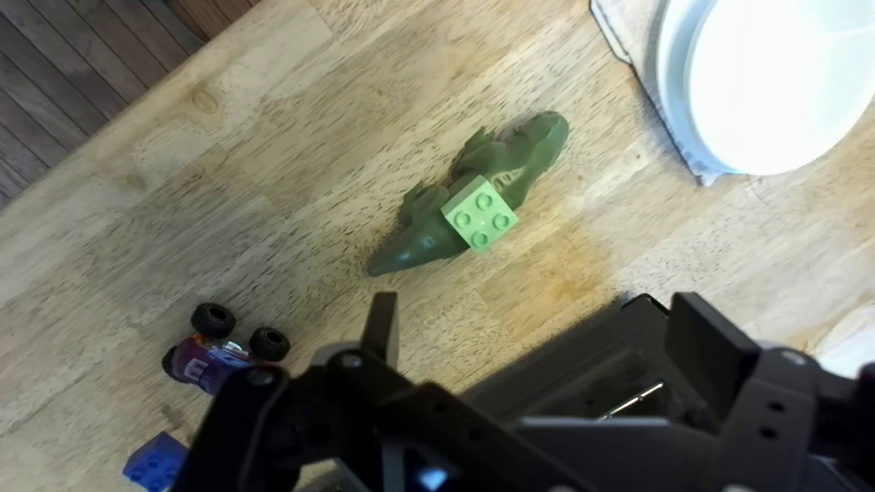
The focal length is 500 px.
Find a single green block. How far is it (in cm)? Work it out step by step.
Location: (480, 213)
Opposite edges: (459, 191), (499, 237)
Span in the image = sqrt((499 - 459)^2 + (237 - 191)^2) = 61 px
Real span ≈ 3.5 cm
Depth = focal length * real span / span in the image = 500 * 3.5 / 61 = 28.7 cm
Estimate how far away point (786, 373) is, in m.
0.110
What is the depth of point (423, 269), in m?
0.374
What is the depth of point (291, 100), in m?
0.315
